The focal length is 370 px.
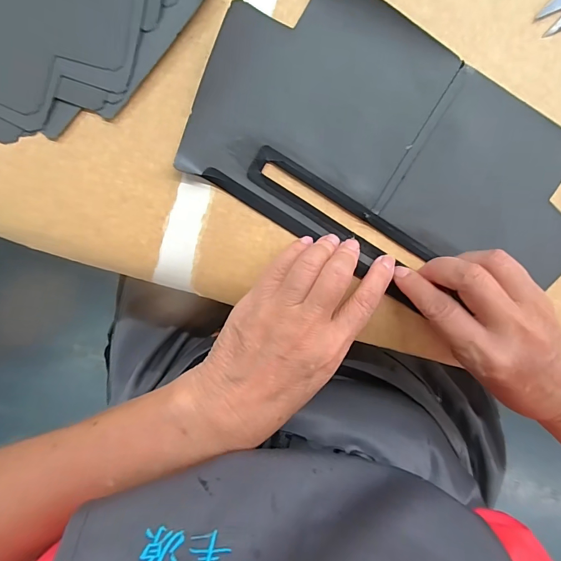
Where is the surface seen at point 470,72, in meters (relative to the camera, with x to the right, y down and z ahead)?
(0.133, -0.145, 0.241)

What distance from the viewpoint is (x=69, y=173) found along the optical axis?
288 millimetres

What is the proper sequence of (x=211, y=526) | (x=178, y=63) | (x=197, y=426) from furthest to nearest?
1. (x=178, y=63)
2. (x=197, y=426)
3. (x=211, y=526)

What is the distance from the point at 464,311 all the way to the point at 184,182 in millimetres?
213

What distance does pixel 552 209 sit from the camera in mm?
251

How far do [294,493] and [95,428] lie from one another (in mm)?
123

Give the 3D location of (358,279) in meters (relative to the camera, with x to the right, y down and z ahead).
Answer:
(0.058, -0.002, 0.266)

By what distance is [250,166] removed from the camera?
0.895 ft

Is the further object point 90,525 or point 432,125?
point 432,125

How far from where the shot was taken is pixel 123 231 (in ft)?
0.963

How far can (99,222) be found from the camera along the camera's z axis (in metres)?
0.294

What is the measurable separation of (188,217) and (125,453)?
0.513ft

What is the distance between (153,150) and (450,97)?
0.215m

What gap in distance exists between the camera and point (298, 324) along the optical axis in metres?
0.229

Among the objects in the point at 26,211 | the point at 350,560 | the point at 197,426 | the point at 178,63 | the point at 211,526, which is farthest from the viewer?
the point at 26,211

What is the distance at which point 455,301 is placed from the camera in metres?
0.229

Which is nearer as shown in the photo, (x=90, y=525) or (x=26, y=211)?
(x=90, y=525)

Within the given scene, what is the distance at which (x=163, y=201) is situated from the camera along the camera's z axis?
285mm

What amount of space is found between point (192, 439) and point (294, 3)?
286 mm

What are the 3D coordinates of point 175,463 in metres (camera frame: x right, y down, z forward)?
(-0.057, 0.101, 0.223)

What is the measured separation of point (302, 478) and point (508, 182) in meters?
0.238

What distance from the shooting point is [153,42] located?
0.261 metres

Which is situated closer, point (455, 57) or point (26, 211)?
point (455, 57)
